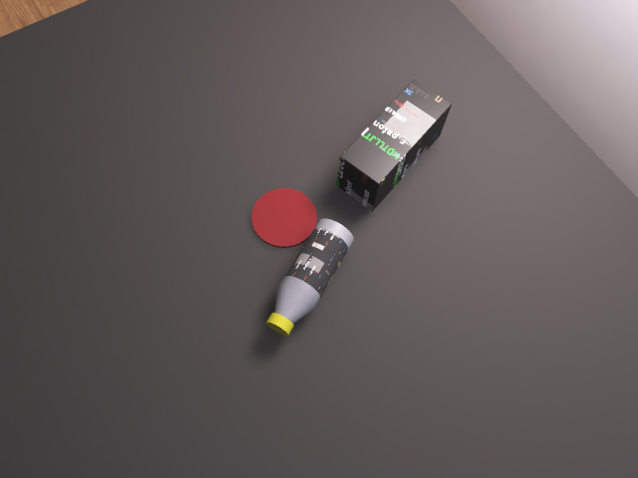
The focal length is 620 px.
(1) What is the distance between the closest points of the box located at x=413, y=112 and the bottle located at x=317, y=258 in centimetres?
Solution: approximately 5.9 centimeters
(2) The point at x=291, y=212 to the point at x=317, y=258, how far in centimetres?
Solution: approximately 10.1 centimeters
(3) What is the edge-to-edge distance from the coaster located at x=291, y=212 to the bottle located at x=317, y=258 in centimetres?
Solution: approximately 1.1 centimeters
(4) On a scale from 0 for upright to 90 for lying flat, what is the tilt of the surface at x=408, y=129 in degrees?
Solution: approximately 90°
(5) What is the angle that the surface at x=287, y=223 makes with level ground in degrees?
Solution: approximately 0°
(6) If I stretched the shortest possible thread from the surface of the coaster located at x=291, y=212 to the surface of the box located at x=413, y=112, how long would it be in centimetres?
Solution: approximately 4.2 centimeters
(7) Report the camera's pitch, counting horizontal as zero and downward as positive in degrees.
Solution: approximately 66°
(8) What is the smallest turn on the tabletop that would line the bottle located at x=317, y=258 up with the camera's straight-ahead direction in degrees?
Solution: approximately 25°
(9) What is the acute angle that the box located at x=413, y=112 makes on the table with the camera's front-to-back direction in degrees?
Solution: approximately 35°
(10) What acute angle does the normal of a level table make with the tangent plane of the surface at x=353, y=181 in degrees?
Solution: approximately 0°
